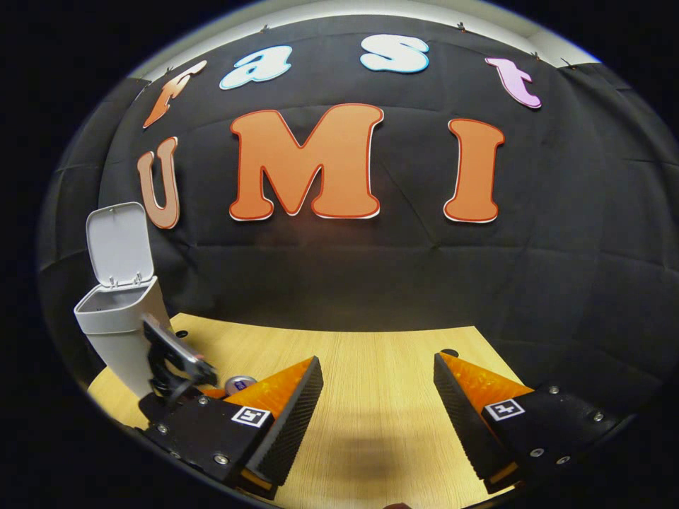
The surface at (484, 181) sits 42 cm from the camera.
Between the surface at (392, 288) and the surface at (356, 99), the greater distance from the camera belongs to the surface at (392, 288).
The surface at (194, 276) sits 60 cm from the camera.
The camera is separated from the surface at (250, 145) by 43 cm.
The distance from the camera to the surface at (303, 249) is 52 cm.
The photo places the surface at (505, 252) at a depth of 48 cm.
